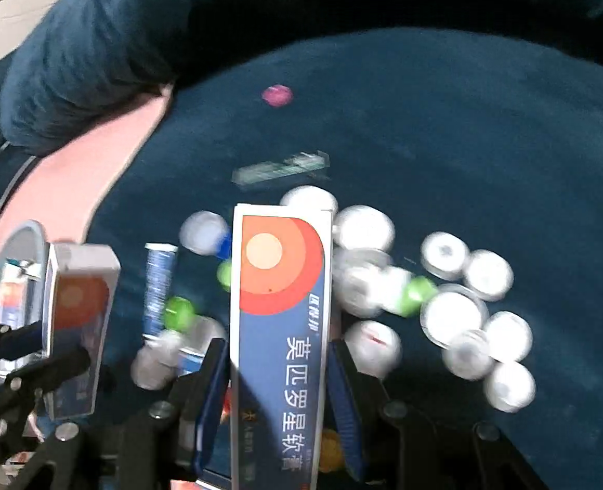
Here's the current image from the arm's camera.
Can you tell how far the surface at 59,152 is from the camera? Don't use digits.
five hundred seventy-three millimetres
I'd like the distance from the camera to the surface at 10,384. Don't use digits.
one hundred one millimetres
Give me the range from the camera to the surface at 345,124. Don't use digits.
three hundred thirteen millimetres
What's the depth to the surface at 102,53? Don't use digits.
three hundred seventy-four millimetres
